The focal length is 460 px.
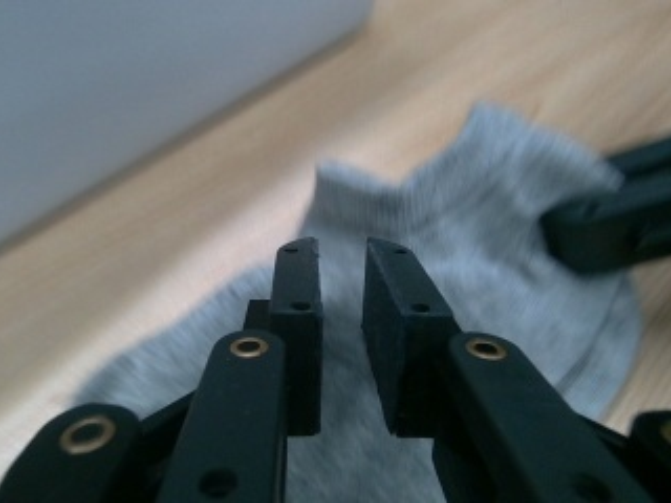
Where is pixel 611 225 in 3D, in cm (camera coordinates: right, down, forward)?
(6.6, -0.6, 11.5)

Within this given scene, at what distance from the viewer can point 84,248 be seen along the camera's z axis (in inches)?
5.45

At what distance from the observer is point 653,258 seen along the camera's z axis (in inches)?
4.70

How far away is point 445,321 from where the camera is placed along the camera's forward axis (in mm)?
67

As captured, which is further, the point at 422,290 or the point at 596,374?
the point at 596,374

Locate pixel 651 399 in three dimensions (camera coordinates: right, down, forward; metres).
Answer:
(0.082, 0.039, 0.125)

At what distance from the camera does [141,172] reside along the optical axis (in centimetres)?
15.8

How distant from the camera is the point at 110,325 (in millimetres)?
125

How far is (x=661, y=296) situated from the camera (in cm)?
15.4

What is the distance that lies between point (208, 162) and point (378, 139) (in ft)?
0.22

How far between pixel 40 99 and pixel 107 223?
4.4 centimetres

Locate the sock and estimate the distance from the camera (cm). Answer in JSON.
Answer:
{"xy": [483, 210], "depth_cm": 11.0}

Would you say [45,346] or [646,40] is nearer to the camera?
[45,346]

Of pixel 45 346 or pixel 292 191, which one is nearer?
pixel 45 346

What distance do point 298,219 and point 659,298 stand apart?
0.12 m

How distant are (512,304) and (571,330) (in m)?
0.02

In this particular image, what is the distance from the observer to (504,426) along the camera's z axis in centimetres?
5.0

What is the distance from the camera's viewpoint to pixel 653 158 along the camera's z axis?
0.398 feet
